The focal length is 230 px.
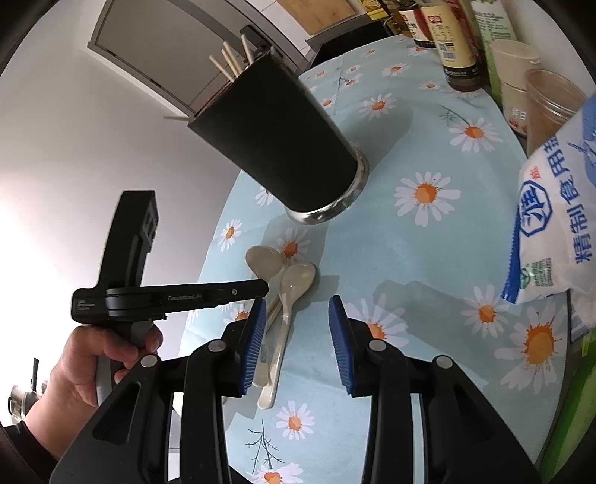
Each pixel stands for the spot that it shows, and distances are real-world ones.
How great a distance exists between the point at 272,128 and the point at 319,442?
0.855ft

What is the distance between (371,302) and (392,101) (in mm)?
282

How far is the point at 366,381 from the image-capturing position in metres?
0.066

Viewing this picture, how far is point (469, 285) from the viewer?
0.413ft

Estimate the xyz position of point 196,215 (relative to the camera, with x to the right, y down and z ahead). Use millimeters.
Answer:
(-686, -216, 1468)

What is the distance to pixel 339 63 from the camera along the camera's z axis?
1.481 ft

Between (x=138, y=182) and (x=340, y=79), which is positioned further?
(x=138, y=182)

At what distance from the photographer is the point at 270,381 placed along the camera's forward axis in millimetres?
188

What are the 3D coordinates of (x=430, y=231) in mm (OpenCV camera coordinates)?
(110, -12, 163)

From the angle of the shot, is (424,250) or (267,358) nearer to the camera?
(424,250)

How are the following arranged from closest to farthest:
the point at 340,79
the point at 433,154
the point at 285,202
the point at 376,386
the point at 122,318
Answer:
the point at 376,386, the point at 122,318, the point at 433,154, the point at 285,202, the point at 340,79

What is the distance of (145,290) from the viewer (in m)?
0.126

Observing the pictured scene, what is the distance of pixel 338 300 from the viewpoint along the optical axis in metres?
0.116

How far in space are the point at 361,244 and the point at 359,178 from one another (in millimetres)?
76

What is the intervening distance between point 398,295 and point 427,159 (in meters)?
0.138

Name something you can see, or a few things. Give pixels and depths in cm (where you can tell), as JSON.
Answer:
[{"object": "holder", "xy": [279, 145], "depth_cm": 17.7}, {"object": "blue-and-white salt bag", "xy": [559, 208]}, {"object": "spoons", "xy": [294, 282], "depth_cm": 21.7}]

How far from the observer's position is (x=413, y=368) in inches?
2.71

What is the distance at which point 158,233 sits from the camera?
1.245 meters
